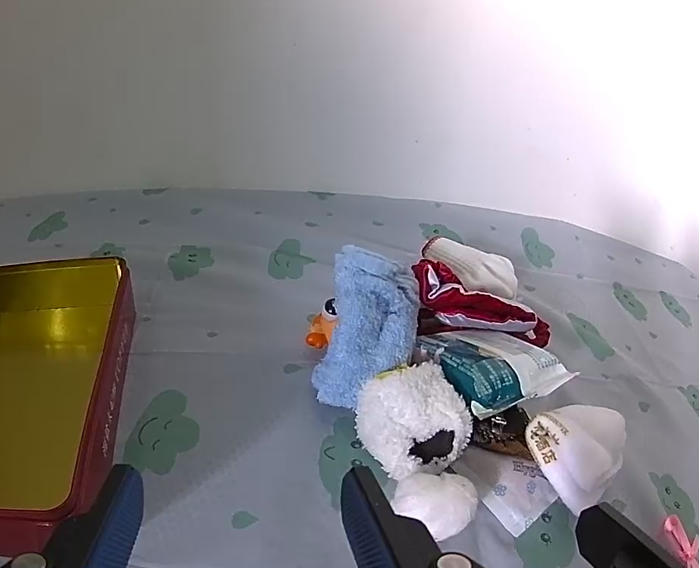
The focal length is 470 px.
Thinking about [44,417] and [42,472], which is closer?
[42,472]

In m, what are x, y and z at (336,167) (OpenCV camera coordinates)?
(-0.012, -0.142, 0.561)

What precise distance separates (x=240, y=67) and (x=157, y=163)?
16.5cm

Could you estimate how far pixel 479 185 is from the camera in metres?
0.573

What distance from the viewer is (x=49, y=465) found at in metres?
0.229

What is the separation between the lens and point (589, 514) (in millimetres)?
116

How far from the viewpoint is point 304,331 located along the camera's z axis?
1.198 ft

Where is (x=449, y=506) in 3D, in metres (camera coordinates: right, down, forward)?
(0.055, 0.108, 0.212)

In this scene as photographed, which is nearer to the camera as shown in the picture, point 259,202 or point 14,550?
point 14,550

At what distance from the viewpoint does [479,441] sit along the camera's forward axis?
0.271 meters

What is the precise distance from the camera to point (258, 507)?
23.1 cm

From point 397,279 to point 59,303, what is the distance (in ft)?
0.920

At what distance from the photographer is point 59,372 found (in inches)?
11.52

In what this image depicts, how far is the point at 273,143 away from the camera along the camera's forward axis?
1.772 ft

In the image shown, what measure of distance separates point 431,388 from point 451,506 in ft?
0.232

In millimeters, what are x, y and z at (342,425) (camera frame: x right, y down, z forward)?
(-3, 90, 291)

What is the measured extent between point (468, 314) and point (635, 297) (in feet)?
1.049

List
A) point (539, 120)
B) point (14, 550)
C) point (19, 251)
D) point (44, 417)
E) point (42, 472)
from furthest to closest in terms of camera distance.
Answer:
point (539, 120)
point (19, 251)
point (44, 417)
point (42, 472)
point (14, 550)

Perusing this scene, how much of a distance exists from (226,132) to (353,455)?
0.415 m

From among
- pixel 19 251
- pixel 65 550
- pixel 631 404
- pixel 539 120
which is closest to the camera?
pixel 65 550

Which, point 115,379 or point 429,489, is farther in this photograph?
point 115,379

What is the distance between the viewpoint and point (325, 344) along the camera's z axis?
13.28 inches

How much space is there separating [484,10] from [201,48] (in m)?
0.326
